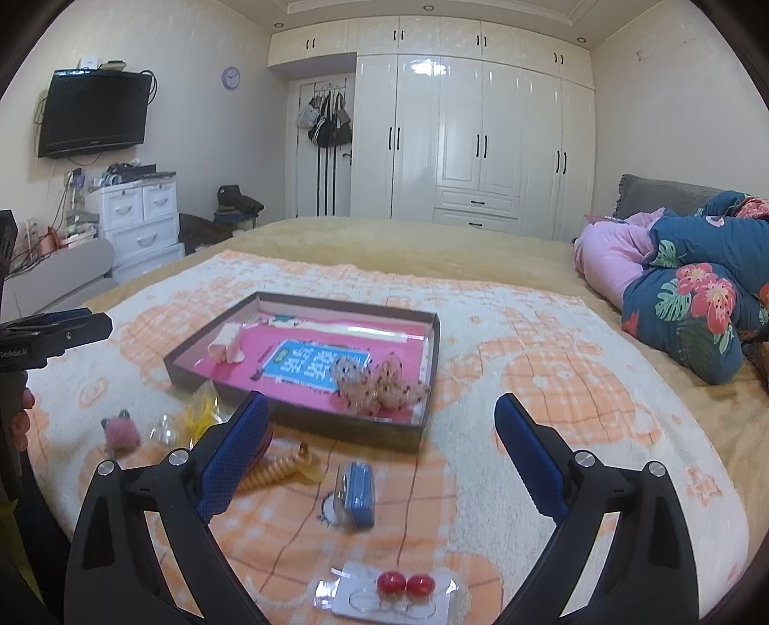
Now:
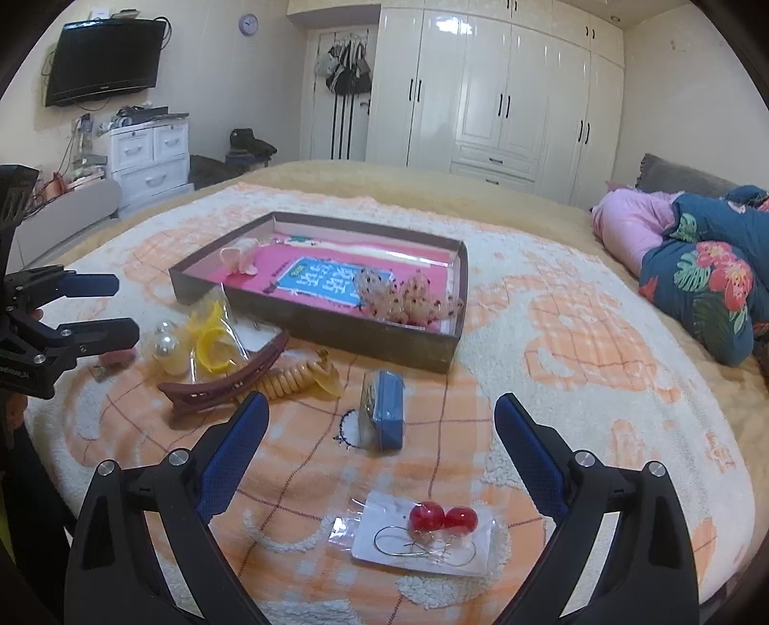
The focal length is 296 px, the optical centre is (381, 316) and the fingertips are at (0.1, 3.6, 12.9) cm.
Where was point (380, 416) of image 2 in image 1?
[350, 505]
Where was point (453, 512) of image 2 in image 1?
[413, 579]
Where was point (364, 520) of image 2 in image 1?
[341, 584]
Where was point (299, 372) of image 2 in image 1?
[284, 463]
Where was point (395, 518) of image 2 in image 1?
[366, 582]
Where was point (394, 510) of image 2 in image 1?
[365, 576]
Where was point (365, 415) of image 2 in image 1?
[339, 502]
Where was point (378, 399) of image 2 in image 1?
[349, 489]
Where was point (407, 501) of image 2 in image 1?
[375, 570]
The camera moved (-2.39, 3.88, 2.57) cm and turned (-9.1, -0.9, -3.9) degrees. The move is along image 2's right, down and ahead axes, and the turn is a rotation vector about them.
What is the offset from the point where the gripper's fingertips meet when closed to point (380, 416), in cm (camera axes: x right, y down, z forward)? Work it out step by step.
Same point in image 1: (350, 505)
Lens distortion: too large to triangulate
Depth: about 15.5 cm
Right of the camera: about -0.1 cm
Down from the camera: about 5.5 cm
From the fingertips = (right, down, depth) - fingertips = (-0.1, 5.5, 15.5) - (0.1, 3.6, 12.9) = (-0.2, 1.9, 2.6) cm
Between the fingers? no
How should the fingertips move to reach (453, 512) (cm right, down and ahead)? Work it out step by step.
Same point in image 1: (413, 579)
Lens distortion: too large to triangulate
Depth: about 11.6 cm
Right of the camera: about 3.4 cm
Down from the camera: about 9.4 cm
From the fingertips = (right, down, depth) - fingertips = (3.4, 9.4, 11.6) - (0.1, 3.6, 12.9) = (3.3, 5.8, -1.3) cm
Between the fingers? no
